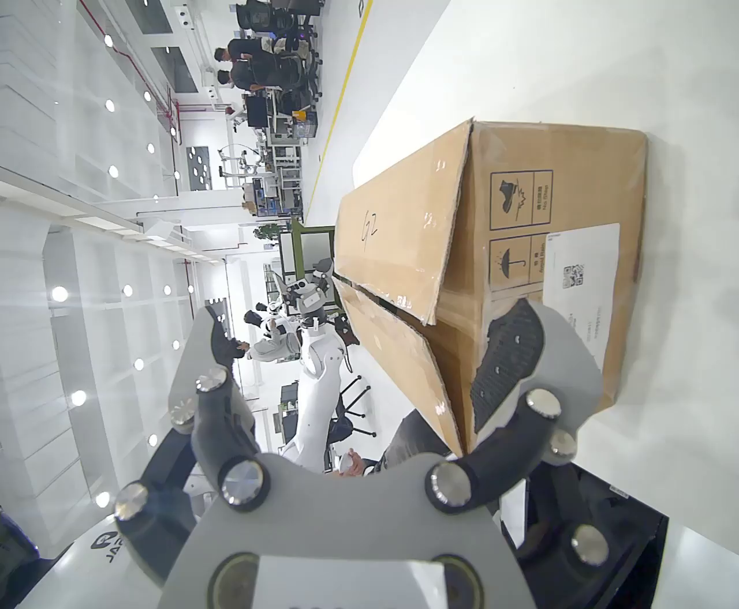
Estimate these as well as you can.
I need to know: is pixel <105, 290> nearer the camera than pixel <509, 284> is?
No.

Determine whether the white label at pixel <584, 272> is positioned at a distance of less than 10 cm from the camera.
No.

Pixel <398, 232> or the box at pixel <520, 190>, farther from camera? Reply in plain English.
Pixel <398, 232>, it's more distant.

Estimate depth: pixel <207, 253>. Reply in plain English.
Its depth is about 647.9 cm.

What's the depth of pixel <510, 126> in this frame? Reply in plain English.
Maybe 15.2 cm.

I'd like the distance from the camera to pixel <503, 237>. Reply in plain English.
Depth: 16.5 cm.

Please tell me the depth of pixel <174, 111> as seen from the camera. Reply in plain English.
582.2 cm from the camera.

